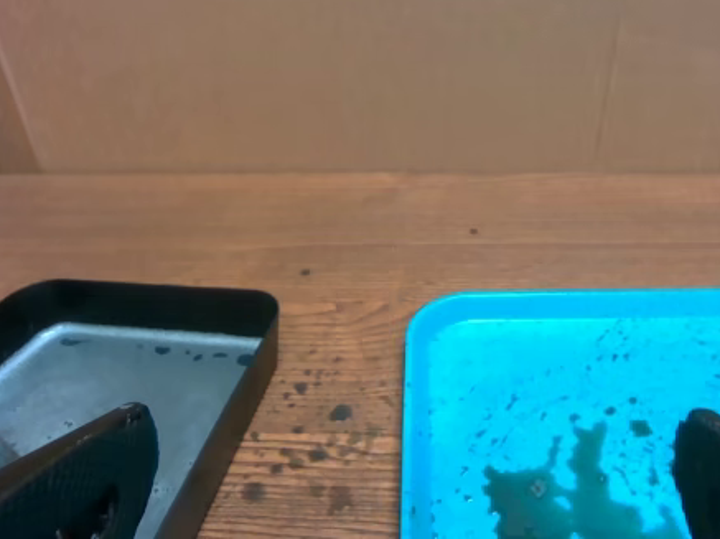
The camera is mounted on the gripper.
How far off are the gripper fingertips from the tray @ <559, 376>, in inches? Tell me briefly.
approx 9.9 inches

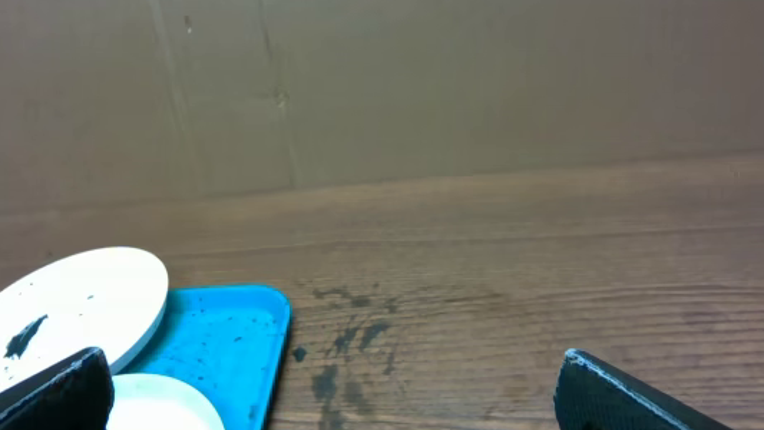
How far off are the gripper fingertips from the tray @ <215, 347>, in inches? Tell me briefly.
approx 12.0 inches

